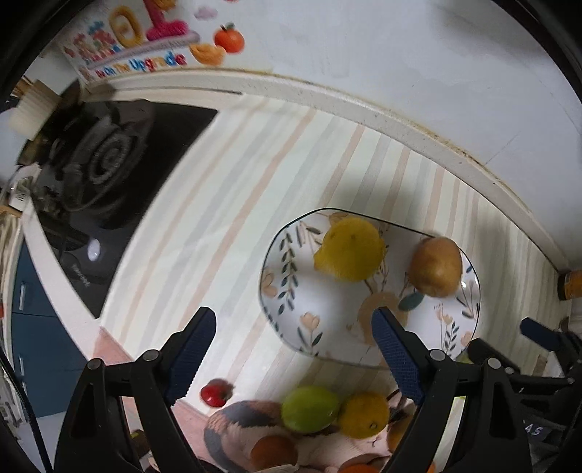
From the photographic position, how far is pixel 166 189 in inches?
10.95

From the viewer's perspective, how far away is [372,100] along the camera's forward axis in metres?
0.253

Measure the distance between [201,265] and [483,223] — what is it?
16.28 inches

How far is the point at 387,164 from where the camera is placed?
0.912 ft

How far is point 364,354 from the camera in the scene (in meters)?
0.204

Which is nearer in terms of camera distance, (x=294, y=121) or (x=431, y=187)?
(x=431, y=187)

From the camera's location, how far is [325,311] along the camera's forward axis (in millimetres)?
227

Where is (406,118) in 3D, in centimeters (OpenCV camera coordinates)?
(16.3, -18.4, 24.9)

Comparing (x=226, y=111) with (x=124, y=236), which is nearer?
(x=124, y=236)

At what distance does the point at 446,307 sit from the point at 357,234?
0.535ft

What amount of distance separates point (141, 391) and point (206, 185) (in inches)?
10.71

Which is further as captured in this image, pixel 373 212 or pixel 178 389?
pixel 373 212

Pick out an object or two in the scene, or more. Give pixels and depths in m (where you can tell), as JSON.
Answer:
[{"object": "black gas stove", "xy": [102, 171]}, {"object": "patterned cloth", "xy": [247, 426], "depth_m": 0.201}]

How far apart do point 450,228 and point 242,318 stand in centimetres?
29.5

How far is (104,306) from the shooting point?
238 mm

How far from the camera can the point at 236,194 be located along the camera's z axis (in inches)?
10.70

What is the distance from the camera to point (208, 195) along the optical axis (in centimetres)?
27.2

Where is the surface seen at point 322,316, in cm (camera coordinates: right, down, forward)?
(3.1, 7.2, 22.6)
